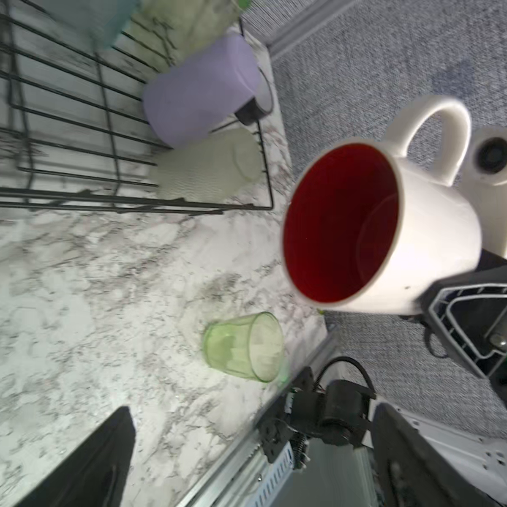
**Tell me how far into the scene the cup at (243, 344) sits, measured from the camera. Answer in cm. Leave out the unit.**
33.7

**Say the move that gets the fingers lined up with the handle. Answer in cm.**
8.5 right, 8.9 up

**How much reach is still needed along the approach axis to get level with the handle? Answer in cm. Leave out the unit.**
8.5

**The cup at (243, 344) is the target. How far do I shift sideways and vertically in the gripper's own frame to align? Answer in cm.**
0.5 left, 14.9 down

